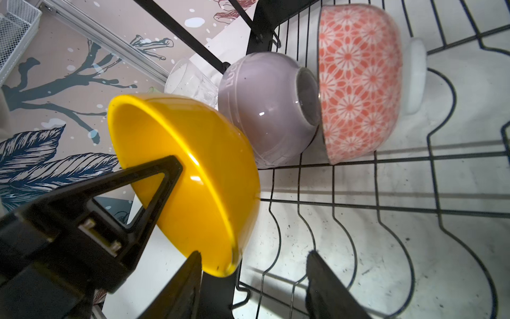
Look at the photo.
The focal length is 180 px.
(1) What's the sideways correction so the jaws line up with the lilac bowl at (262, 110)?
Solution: Right 0.3 in
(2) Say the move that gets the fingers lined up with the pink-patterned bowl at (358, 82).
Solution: Right 2.5 in and up 3.0 in
